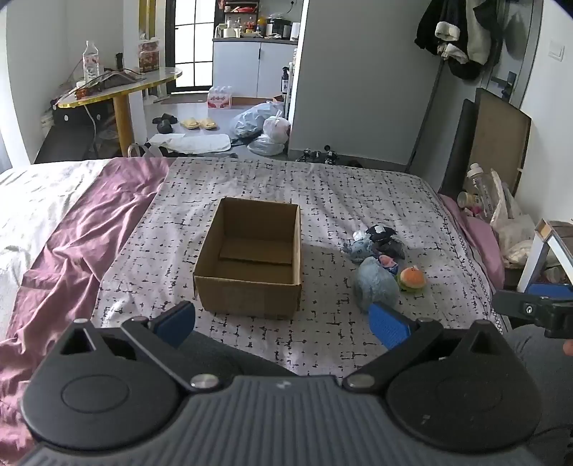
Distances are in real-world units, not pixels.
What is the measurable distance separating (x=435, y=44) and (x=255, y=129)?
4.220ft

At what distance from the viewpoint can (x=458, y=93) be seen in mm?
1100

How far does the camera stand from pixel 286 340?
0.39 meters

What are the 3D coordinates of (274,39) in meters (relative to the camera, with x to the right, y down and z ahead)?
(-0.084, -1.899, 2.018)

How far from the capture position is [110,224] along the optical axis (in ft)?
1.77

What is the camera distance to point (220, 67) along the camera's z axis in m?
2.20

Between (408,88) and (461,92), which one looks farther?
(408,88)

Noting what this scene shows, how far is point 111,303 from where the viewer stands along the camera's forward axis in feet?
1.26

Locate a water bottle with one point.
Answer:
[90, 59]

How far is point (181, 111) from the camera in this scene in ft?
7.52

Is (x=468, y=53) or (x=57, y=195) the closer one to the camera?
(x=57, y=195)

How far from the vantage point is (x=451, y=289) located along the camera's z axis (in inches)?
18.78

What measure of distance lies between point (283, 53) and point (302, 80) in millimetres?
1144

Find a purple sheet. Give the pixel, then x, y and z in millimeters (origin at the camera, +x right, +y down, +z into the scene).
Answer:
(82, 222), at (-501, -43, 530)

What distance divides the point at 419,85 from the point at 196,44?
97.27 inches

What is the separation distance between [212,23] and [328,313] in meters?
3.21

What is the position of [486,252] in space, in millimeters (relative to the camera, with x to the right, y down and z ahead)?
(569, 36, 585)

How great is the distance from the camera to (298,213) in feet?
1.53

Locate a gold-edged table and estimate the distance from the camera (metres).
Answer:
(123, 89), 0.641 metres

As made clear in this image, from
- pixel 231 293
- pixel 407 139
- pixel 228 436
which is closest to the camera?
pixel 228 436

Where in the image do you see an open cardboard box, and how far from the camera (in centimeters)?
(251, 287), 34.5 centimeters
